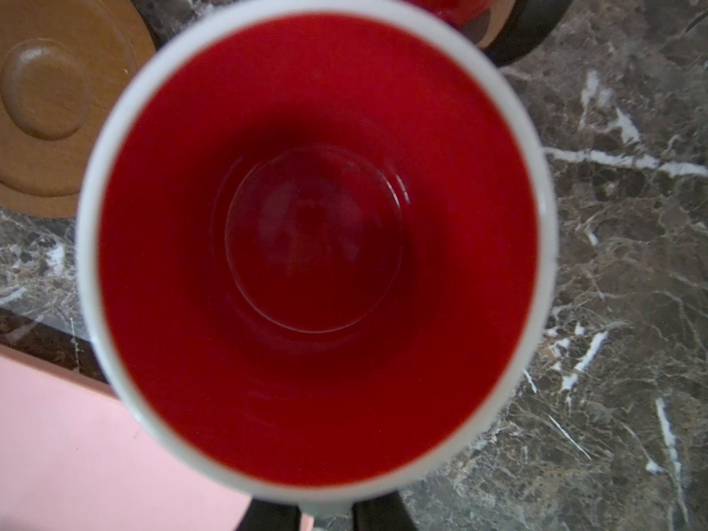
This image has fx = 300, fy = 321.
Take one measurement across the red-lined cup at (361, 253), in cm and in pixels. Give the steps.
Actual span ≈ 8.2 cm
Edge pixels: (77, 253), (555, 253)
Span in pixels = 555 - 77 = 478 px
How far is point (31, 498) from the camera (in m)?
0.165
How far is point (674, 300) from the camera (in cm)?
17.0
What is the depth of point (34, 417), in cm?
15.9
